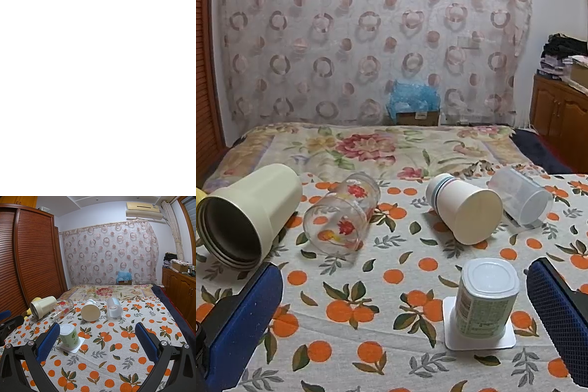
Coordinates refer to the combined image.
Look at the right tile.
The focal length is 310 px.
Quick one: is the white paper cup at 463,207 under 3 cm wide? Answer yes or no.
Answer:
no
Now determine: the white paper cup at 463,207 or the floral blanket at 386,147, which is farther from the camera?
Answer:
the floral blanket
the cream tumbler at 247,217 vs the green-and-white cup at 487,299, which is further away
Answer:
the cream tumbler
